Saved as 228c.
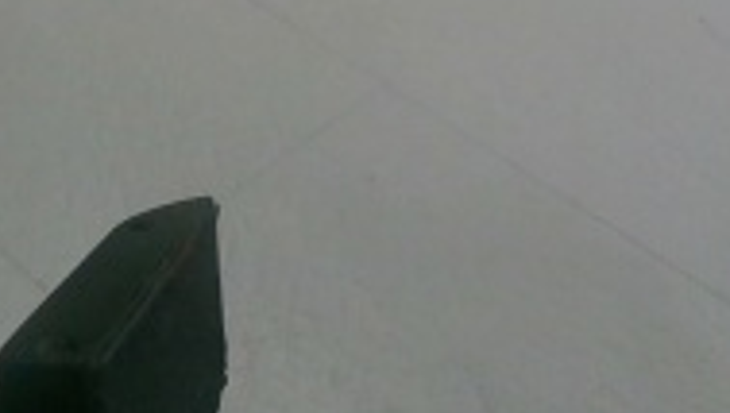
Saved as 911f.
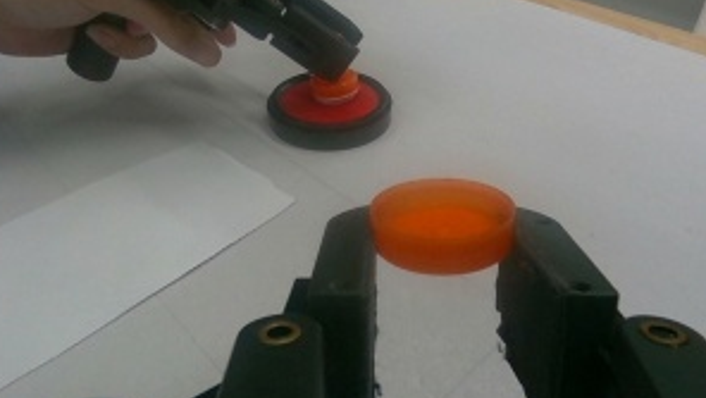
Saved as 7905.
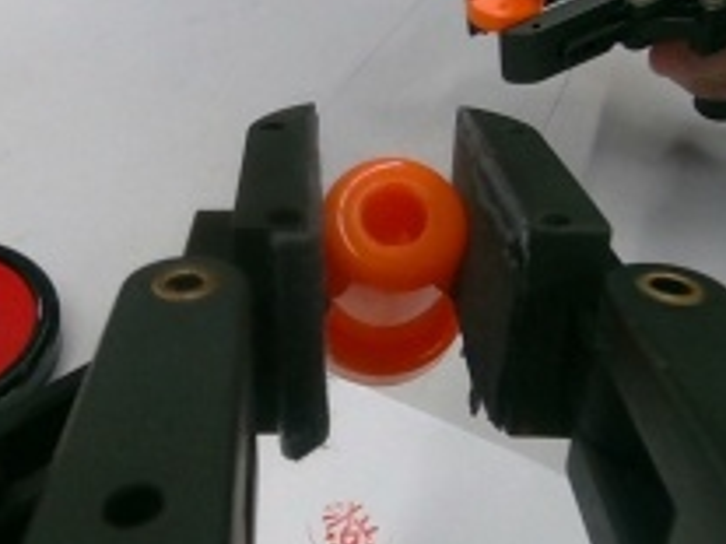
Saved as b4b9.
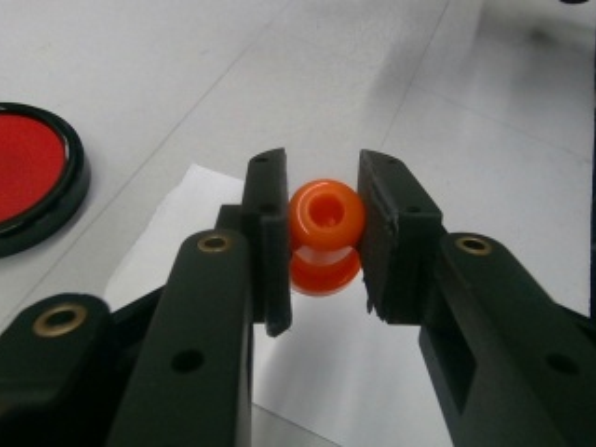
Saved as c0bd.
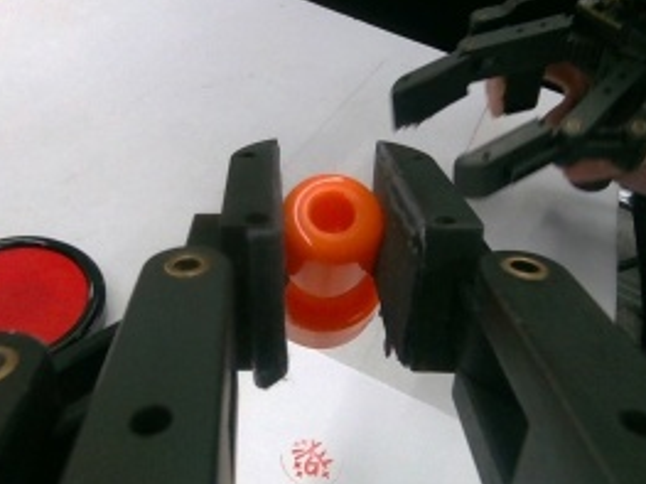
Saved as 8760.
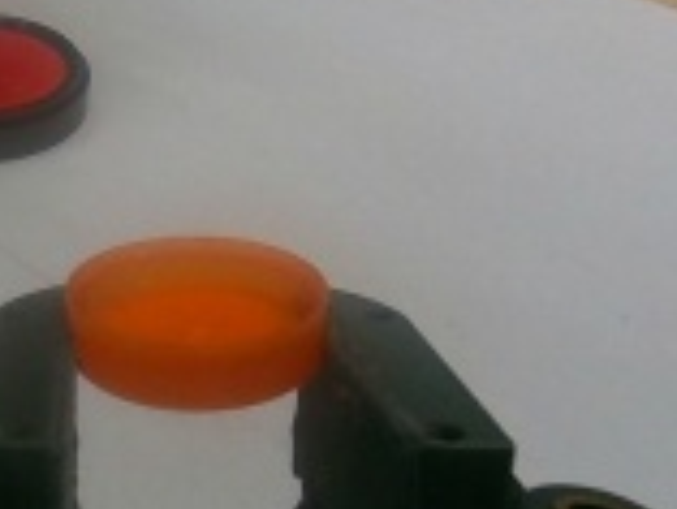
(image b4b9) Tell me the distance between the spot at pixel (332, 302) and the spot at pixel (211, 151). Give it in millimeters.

88

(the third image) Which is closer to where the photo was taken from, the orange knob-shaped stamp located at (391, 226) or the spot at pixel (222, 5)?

orange knob-shaped stamp located at (391, 226)

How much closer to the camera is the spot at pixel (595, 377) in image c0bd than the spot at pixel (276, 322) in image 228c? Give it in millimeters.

102

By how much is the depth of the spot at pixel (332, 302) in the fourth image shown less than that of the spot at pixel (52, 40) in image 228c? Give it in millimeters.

55

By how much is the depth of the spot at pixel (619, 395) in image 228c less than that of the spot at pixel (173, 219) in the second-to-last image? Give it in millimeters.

118

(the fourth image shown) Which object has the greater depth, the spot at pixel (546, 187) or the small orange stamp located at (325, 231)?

spot at pixel (546, 187)

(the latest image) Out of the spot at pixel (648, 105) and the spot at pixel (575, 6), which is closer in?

spot at pixel (648, 105)

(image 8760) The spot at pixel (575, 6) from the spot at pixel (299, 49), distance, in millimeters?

125

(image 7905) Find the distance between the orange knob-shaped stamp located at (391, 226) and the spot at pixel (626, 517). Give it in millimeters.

45

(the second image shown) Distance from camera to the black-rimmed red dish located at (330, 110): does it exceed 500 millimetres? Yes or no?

No.

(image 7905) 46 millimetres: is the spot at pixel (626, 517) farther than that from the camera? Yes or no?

Yes.

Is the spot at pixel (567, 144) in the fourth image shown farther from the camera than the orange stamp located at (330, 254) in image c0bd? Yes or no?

Yes.

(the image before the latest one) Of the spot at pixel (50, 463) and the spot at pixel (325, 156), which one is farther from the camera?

spot at pixel (325, 156)

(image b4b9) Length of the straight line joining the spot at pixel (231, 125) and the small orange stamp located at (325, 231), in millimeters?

117

